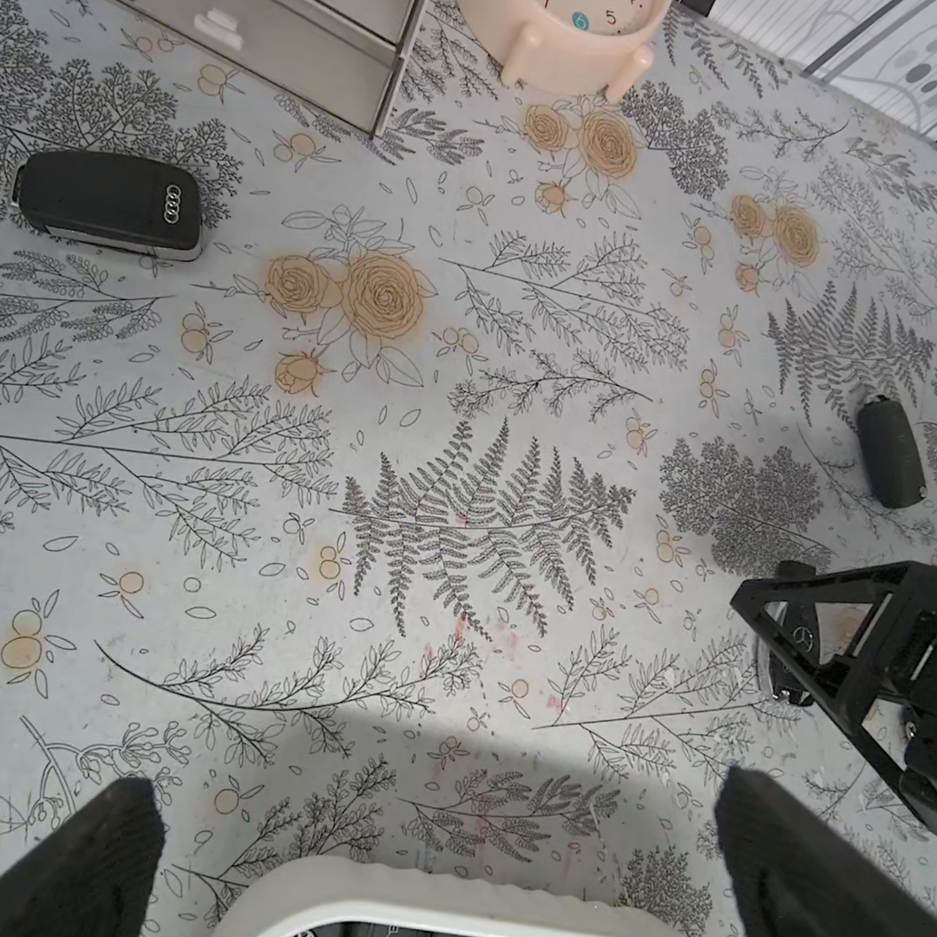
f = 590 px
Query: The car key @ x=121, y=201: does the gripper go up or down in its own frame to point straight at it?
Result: Up.
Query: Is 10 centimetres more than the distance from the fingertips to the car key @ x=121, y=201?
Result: No.
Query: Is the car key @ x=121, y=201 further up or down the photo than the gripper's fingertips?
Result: Up.
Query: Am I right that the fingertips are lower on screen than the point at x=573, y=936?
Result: No.
